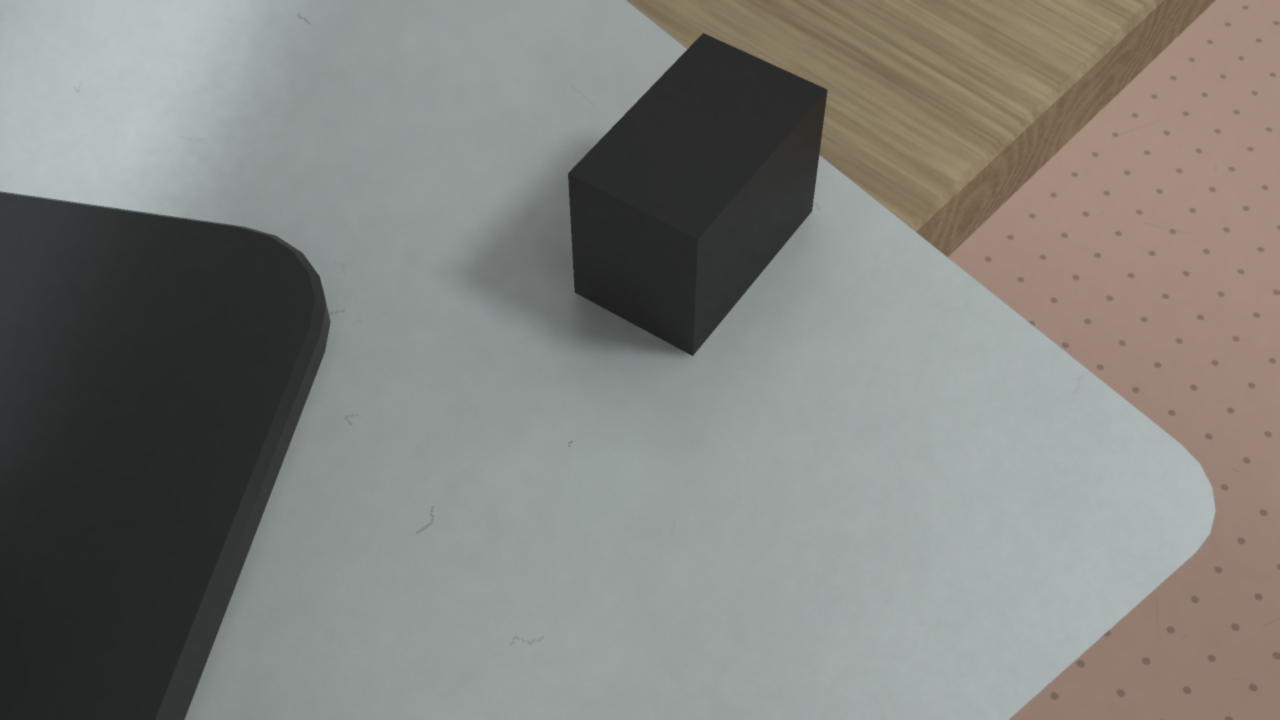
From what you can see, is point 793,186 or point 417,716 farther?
point 793,186

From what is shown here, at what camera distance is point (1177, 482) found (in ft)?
1.040

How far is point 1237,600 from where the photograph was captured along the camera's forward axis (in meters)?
1.070

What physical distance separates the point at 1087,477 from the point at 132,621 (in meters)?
0.186

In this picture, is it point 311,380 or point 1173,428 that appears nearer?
point 311,380

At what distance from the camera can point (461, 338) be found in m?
0.339

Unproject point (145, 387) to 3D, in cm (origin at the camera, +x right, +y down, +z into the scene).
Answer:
(-9.9, 0.6, 31.9)

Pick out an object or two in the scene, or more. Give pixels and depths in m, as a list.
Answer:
- block (695, 191): 0.313 m

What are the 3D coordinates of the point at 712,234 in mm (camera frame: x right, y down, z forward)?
(14, -25, 311)

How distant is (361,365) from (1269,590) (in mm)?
898

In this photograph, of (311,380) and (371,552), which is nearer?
(371,552)

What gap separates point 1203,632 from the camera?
3.464 feet

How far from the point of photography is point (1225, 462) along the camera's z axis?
44.70 inches

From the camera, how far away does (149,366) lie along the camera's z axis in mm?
322

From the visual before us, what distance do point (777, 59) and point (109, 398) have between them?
0.584ft

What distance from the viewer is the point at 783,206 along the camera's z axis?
341 mm

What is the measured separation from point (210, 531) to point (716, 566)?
0.316ft

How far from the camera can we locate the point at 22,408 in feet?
1.036
